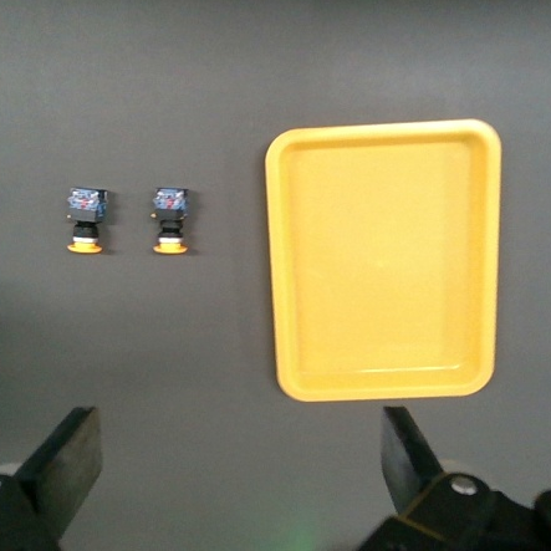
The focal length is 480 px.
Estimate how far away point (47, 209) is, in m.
0.607
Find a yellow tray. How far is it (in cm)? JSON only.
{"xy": [386, 209], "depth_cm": 58.1}
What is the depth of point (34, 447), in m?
0.673
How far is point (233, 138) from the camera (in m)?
0.578
